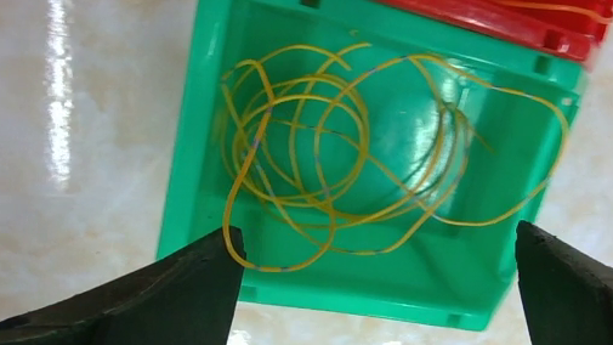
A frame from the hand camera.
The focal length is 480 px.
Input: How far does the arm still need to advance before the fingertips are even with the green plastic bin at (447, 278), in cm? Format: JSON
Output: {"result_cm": 2.8}
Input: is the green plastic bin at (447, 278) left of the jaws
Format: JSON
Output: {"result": false}
